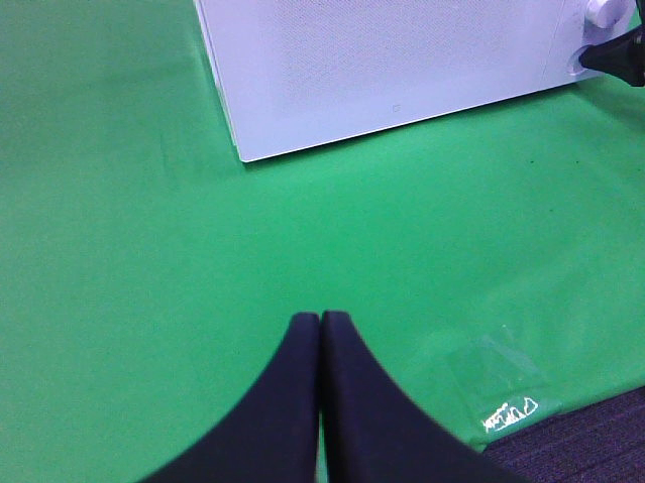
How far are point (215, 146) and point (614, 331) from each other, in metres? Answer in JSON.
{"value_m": 0.414}
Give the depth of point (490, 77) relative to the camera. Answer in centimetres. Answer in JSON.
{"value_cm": 51.9}
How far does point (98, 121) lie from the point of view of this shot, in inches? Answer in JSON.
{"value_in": 23.4}
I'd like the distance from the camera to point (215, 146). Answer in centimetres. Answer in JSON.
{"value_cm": 54.9}
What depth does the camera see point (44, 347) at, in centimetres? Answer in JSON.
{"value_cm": 40.7}
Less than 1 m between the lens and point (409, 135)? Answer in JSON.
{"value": true}
